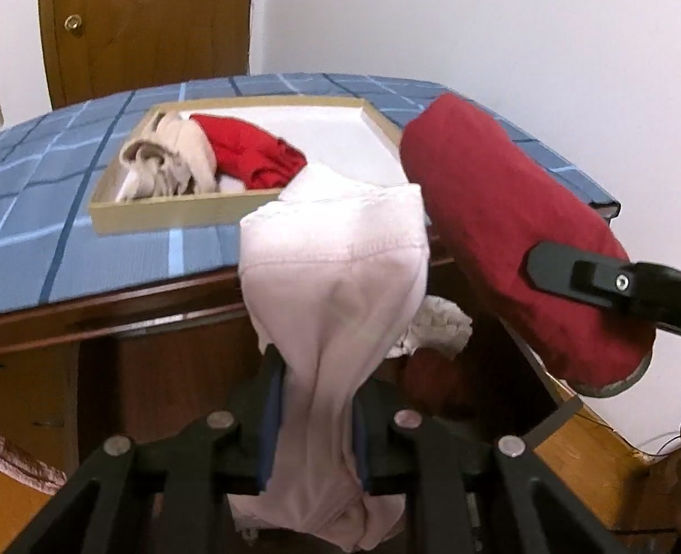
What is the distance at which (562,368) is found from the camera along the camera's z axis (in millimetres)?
126

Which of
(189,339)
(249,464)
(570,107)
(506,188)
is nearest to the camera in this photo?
(249,464)

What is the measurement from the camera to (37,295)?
0.586 feet

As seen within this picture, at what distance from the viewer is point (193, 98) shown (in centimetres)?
49.8

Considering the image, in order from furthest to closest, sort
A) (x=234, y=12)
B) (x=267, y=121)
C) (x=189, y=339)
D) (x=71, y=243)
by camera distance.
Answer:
(x=234, y=12) → (x=267, y=121) → (x=189, y=339) → (x=71, y=243)

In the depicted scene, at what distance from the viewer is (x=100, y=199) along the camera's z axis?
232 mm

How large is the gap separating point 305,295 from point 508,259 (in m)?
0.089

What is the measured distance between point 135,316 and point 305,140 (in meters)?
0.293

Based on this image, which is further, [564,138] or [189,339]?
[564,138]

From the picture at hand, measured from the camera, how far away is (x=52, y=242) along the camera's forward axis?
0.714ft

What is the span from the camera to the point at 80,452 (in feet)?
0.577

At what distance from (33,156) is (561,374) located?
62.3 cm

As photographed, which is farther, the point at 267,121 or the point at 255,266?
the point at 267,121

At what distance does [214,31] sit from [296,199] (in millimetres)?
1544

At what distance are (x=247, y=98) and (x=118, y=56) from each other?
1070 millimetres

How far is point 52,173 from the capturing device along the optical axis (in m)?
0.293

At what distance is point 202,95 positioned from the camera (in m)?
0.508

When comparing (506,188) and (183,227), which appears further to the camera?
(183,227)

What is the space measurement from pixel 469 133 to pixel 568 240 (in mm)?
62

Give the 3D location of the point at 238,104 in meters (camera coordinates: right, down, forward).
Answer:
(-0.143, -0.246, 0.428)

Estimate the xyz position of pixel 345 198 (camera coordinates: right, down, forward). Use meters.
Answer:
(0.002, -0.025, 0.108)

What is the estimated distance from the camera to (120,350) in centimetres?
32.5

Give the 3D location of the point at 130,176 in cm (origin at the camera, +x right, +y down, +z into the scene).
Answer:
(-15.5, -7.5, 21.2)
